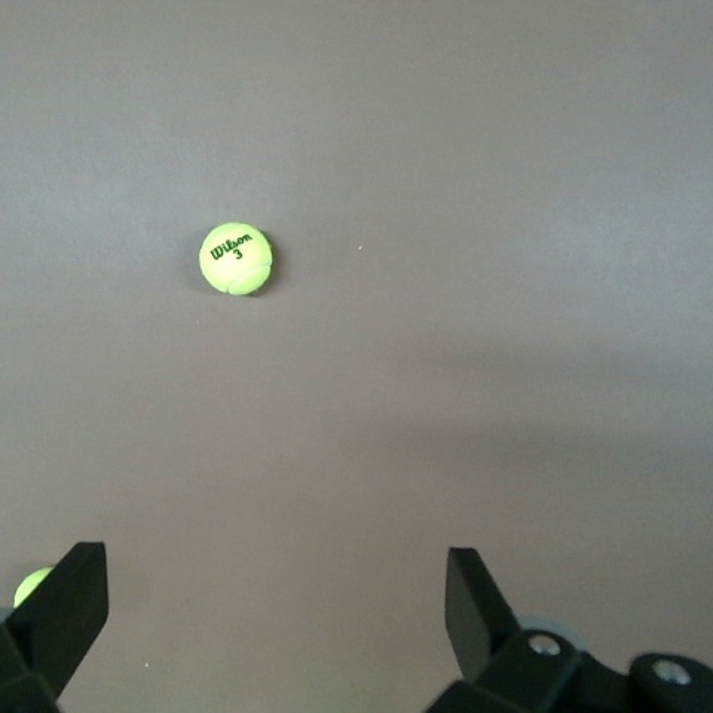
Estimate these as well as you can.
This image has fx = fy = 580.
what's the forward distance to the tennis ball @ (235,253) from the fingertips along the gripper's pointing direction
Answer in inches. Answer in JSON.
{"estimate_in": 14.9}
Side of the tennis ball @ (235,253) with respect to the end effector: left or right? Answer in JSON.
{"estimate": "left"}
